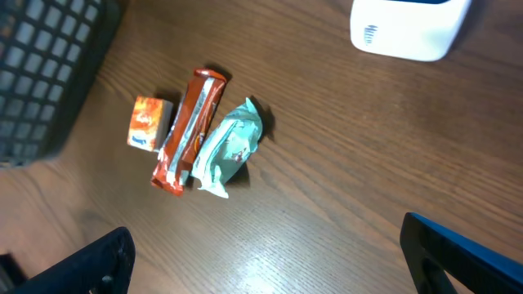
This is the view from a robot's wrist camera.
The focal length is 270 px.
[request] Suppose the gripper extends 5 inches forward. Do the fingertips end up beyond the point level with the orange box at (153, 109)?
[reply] No
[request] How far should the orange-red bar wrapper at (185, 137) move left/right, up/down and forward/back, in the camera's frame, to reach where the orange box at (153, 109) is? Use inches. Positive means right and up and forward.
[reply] [-2, 2, 1]
